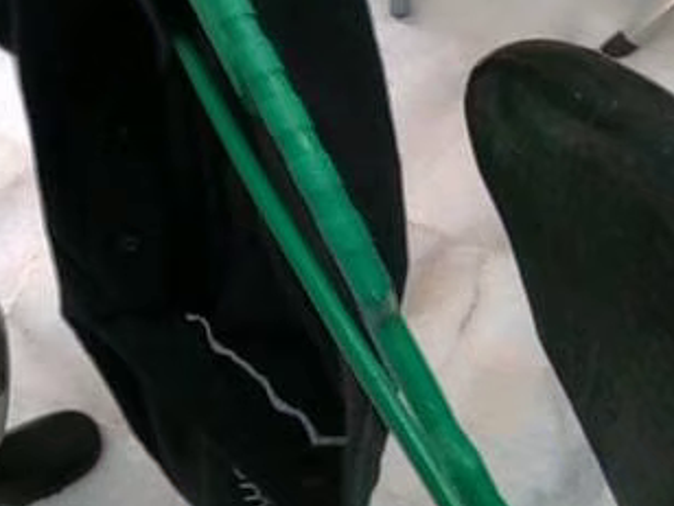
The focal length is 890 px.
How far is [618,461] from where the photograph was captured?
85 mm

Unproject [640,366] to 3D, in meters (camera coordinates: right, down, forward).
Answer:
(0.024, 0.009, 0.077)

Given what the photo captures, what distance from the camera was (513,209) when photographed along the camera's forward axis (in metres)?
0.098

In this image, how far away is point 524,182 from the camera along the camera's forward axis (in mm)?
93

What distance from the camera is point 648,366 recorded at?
76mm

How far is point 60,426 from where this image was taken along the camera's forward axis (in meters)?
0.723

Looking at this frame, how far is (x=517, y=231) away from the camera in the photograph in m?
0.099

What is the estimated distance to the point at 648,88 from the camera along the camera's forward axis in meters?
0.083

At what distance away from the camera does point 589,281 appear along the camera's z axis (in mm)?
83

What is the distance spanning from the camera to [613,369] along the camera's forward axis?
81 mm
